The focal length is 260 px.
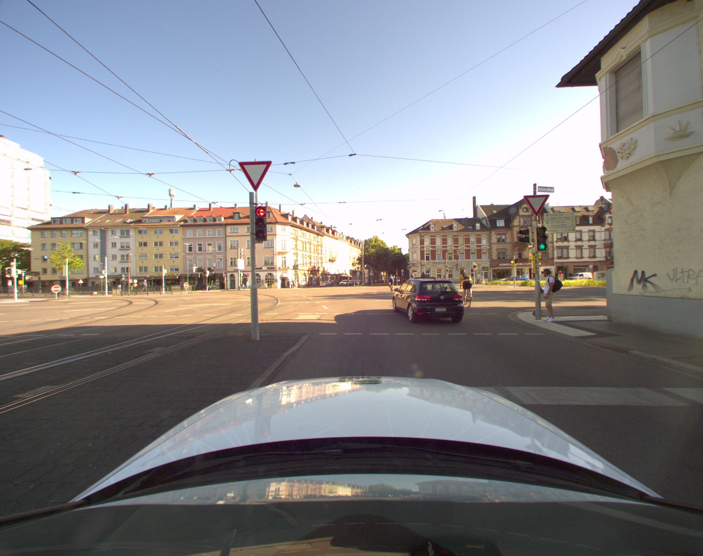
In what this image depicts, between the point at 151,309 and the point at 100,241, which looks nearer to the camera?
the point at 151,309

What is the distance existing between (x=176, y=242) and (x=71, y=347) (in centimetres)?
6359

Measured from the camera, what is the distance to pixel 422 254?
57.5 m

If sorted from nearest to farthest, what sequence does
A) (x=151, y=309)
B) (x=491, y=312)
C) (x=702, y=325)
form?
1. (x=702, y=325)
2. (x=491, y=312)
3. (x=151, y=309)

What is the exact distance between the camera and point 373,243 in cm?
6896

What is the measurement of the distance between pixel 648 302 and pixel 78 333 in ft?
50.7

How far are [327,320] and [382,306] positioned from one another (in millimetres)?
4778

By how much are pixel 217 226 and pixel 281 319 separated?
190 feet

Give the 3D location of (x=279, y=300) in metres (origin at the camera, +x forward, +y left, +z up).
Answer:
(18.49, 5.39, -1.65)

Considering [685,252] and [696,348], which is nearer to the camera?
[696,348]

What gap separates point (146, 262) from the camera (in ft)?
192

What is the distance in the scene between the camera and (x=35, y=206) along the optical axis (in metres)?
79.8

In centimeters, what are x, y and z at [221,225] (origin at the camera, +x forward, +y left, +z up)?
(5836, 2989, 1110)

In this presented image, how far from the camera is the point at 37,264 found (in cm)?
5888

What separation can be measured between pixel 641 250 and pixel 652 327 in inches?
75.6

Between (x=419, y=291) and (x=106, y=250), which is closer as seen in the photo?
(x=419, y=291)

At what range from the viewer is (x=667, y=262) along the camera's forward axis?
623 centimetres

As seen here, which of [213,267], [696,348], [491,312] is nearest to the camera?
[696,348]

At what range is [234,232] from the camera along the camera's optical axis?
58.3 meters

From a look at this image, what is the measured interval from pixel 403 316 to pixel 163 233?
219ft

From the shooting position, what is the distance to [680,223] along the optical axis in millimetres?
5938

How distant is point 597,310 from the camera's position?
9.98 metres

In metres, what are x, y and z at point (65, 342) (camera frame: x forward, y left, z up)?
(6.29, 6.96, -1.56)
